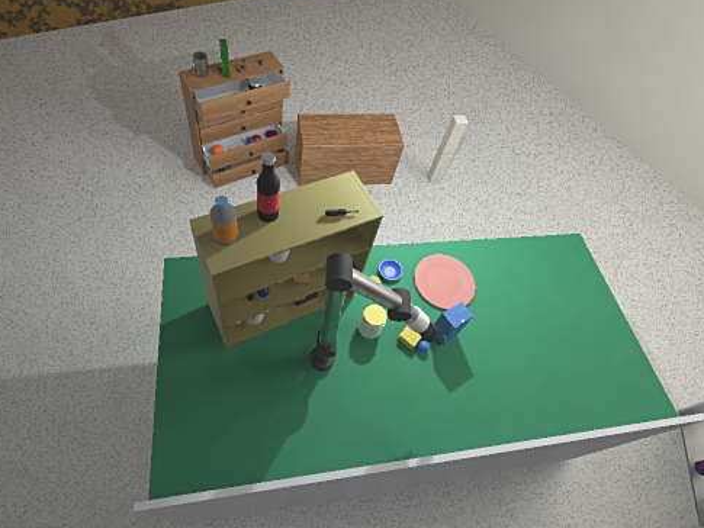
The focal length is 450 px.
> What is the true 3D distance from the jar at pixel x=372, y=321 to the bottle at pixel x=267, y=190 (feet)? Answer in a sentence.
The segment joining the jar at pixel x=372, y=321 and the bottle at pixel x=267, y=190 has a length of 2.2 feet.
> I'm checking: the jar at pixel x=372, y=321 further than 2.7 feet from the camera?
yes
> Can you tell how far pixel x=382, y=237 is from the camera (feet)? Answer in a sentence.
From the look of it, pixel x=382, y=237 is 9.4 feet from the camera.
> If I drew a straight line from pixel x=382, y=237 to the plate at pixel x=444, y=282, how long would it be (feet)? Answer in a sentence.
From pixel x=382, y=237 to the plate at pixel x=444, y=282 it is 3.5 feet.
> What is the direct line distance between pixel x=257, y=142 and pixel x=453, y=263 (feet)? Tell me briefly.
Going straight from pixel x=257, y=142 to pixel x=453, y=263 covers 5.0 feet.
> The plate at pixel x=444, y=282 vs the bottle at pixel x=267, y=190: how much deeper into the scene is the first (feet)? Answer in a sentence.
The plate at pixel x=444, y=282 is more remote from the camera than the bottle at pixel x=267, y=190 by 2.4 feet.
